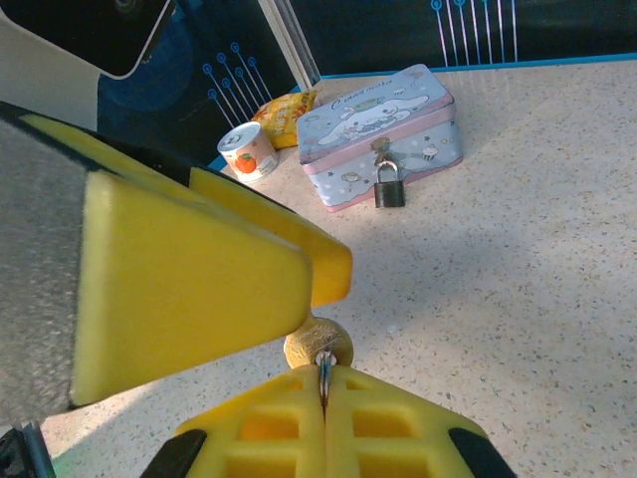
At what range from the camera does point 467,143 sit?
0.458m

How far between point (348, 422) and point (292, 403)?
0.47 inches

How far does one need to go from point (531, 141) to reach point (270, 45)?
568mm

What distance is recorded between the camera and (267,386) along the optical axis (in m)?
0.080

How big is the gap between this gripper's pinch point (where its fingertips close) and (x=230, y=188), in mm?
67

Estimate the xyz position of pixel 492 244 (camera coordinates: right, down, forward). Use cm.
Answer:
(15.3, 0.1, 34.6)

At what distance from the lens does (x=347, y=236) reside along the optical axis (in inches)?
16.96

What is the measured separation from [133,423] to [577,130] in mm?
532

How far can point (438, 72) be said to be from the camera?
2.017ft

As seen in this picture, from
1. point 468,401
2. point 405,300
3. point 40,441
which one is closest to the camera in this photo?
point 468,401

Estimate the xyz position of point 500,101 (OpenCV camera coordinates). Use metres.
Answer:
(0.228, -0.179, 0.489)

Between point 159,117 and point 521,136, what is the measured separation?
0.561 meters

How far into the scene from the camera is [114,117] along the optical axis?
2.027 feet

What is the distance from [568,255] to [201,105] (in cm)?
63.5

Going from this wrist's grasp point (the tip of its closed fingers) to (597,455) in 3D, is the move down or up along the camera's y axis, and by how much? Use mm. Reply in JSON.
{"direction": "down", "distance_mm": 86}

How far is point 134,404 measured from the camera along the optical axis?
0.387 m

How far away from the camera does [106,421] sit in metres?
0.386

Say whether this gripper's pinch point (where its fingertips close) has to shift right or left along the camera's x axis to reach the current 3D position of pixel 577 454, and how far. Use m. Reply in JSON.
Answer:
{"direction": "right", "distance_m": 0.147}

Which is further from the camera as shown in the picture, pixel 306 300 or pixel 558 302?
pixel 558 302

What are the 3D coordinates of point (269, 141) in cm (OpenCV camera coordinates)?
(-7.9, -15.7, 60.4)

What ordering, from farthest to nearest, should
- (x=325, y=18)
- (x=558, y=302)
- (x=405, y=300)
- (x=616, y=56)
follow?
1. (x=325, y=18)
2. (x=616, y=56)
3. (x=405, y=300)
4. (x=558, y=302)

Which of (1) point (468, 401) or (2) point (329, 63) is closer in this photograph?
(1) point (468, 401)

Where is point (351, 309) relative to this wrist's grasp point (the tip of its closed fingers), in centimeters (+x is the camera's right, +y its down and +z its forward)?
(2.8, 2.6, 26.7)

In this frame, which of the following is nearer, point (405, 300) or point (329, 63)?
point (405, 300)

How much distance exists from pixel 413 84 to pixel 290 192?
0.210 m

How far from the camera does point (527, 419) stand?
24.4cm

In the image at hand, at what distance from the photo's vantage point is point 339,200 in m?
0.459
